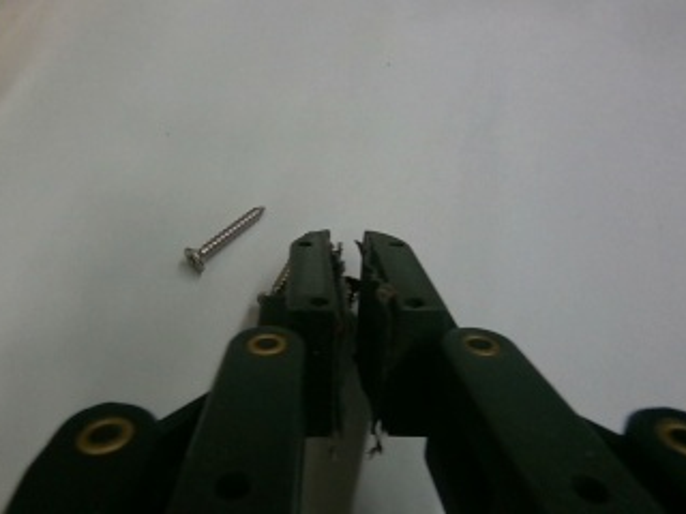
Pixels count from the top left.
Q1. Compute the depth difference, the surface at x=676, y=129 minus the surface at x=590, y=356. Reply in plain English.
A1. Looks like 4.5 centimeters.

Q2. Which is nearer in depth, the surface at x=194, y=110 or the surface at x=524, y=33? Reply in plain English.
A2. Going with the surface at x=194, y=110.

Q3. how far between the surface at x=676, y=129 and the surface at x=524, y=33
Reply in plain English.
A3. It's about 6.2 centimeters.

